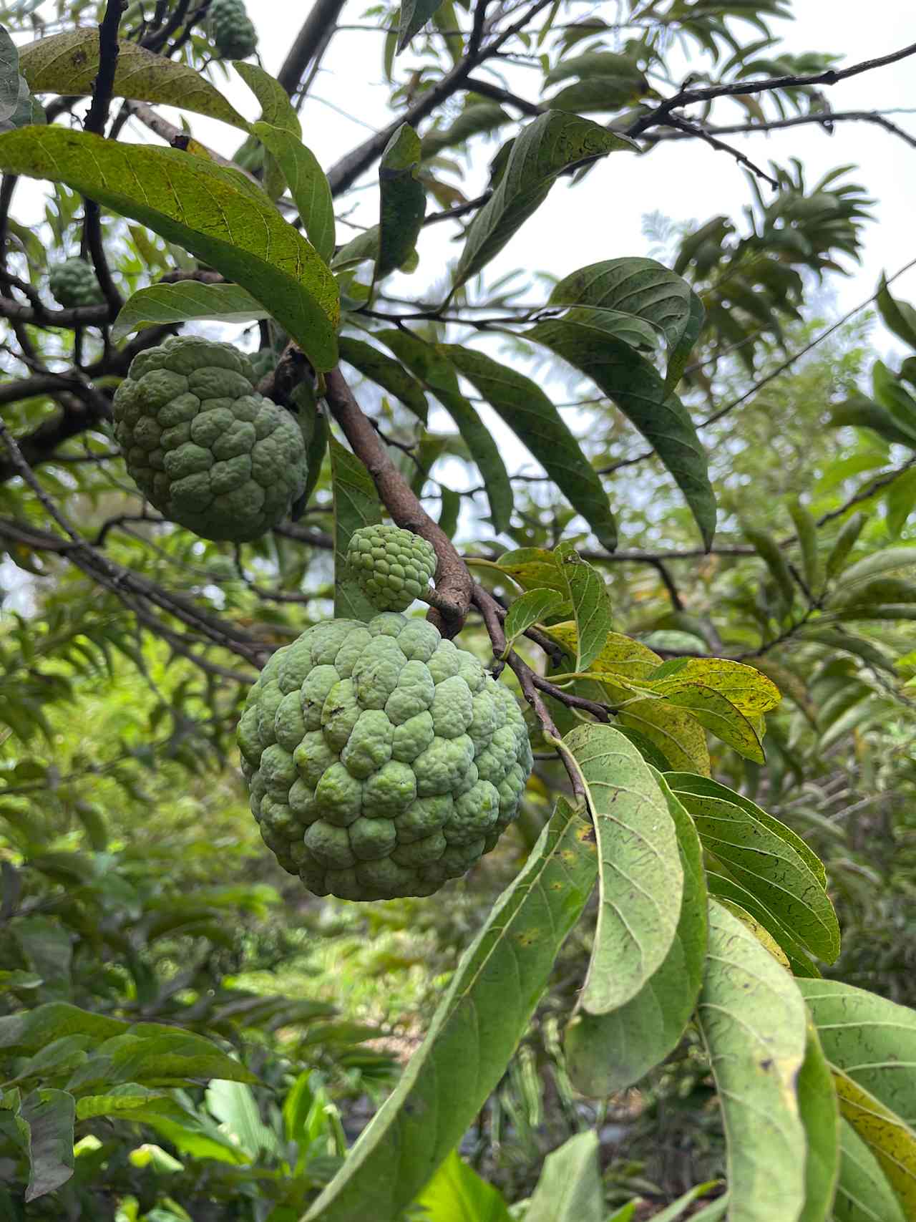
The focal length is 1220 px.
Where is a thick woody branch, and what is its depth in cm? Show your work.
Pixel: (403, 504)
Edges: (328, 374), (464, 616)
Span in pixels = √((464 − 328)² + (616 − 374)²) = 278 px
True span ≈ 8.9 cm
Distance = focal length × true span / span in pixels = 1220 × 8.9 / 278 = 39.1 cm
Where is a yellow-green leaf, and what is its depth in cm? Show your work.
Pixel: (129, 74)
Edges: (20, 50), (247, 124)
Span in pixels = √((247 − 20)² + (124 − 50)²) = 239 px
True span ≈ 8.4 cm
Distance = focal length × true span / span in pixels = 1220 × 8.4 / 239 = 42.9 cm
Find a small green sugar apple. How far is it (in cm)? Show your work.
Pixel: (380, 757)
Edges: (260, 676), (499, 835)
Span in pixels = √((499 − 260)² + (835 − 676)²) = 287 px
True span ≈ 7.8 cm
Distance = focal length × true span / span in pixels = 1220 × 7.8 / 287 = 33.2 cm
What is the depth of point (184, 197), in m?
0.319
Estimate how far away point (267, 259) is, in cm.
34.0
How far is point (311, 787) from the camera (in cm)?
32.8
